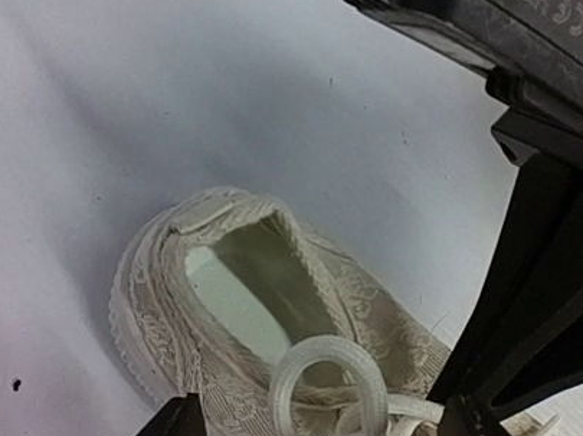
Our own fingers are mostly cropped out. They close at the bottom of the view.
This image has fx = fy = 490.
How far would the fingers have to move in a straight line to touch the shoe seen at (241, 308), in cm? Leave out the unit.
6.8

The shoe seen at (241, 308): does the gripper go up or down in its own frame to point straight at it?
down

